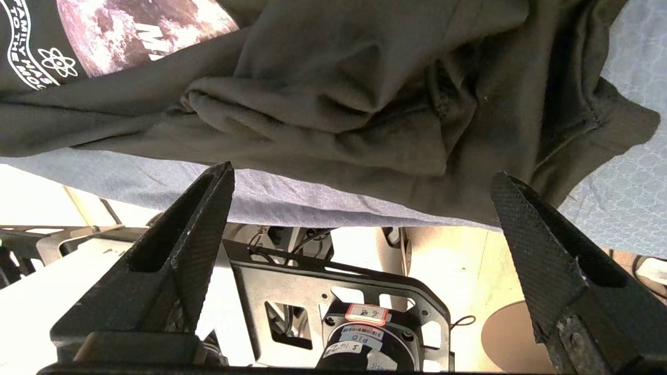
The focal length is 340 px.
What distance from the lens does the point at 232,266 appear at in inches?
14.93

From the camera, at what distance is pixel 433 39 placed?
0.408 ft

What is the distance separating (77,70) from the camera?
20.9 centimetres

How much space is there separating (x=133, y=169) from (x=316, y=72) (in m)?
0.216

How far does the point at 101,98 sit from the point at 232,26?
113 millimetres

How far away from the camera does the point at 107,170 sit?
29.8cm

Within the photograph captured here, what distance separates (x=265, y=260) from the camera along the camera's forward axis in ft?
1.214

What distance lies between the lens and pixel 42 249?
46.5 centimetres

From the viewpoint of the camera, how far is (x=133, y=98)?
0.201 m

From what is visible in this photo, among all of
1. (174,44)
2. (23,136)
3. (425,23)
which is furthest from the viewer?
(23,136)

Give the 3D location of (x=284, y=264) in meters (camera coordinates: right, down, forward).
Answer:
(-0.053, 0.081, 0.359)

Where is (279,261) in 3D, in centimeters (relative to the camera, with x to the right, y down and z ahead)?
(-6.0, 7.9, 36.4)

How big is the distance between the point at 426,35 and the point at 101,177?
311 millimetres

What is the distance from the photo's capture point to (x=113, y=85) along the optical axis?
201 millimetres

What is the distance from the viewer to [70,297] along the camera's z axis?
36.5 centimetres

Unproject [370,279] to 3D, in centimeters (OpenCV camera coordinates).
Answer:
(3.4, 8.6, 31.8)

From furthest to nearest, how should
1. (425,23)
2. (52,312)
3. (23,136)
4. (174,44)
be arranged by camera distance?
(52,312) → (23,136) → (174,44) → (425,23)

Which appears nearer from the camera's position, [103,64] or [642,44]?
[642,44]

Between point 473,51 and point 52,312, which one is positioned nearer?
point 473,51

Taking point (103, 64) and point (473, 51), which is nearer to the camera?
point (473, 51)

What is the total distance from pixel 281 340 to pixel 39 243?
1.217ft

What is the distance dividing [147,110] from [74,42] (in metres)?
0.055

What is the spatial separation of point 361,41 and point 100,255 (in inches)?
17.05
